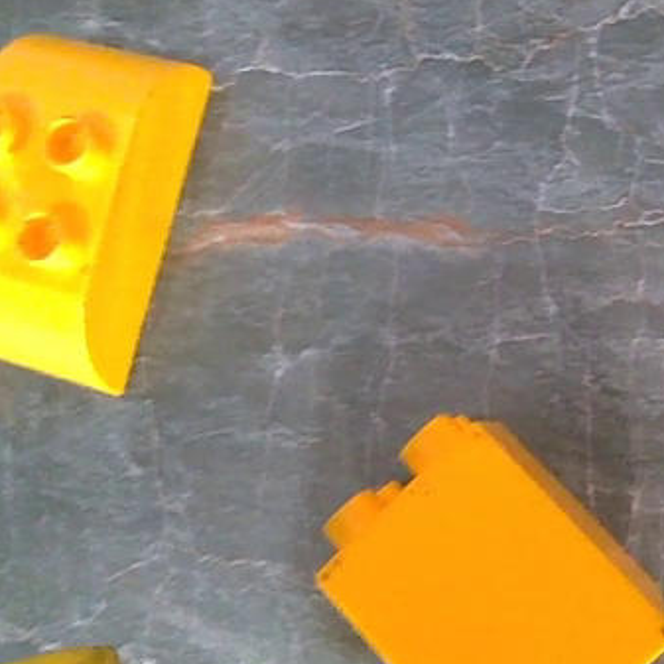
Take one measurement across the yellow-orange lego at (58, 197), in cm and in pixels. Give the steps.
Real size: about 5.9 cm
Edge pixels: (12, 360), (101, 48)
Size in pixels = sqrt((101 - 12)^2 + (360 - 48)^2) = 324 px
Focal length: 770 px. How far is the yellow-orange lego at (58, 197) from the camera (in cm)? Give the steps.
Distance from the camera = focal length * real size / size in pixels = 770 * 5.9 / 324 = 14.0 cm
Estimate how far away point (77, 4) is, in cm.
15.2
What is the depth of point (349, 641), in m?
0.14
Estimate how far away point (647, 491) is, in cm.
12.9
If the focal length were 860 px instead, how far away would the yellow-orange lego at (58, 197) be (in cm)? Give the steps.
Distance from the camera = focal length * real size / size in pixels = 860 * 5.9 / 324 = 15.7 cm
